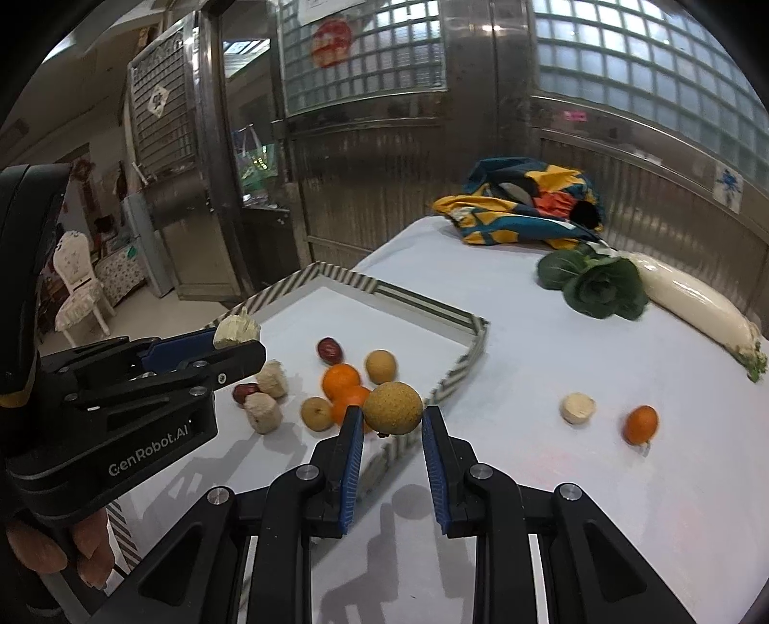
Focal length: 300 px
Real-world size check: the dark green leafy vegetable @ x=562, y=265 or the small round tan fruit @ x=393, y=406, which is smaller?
the small round tan fruit
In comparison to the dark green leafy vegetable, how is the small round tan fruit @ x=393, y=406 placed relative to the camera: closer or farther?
closer
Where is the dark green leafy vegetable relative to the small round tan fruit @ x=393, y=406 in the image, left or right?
right
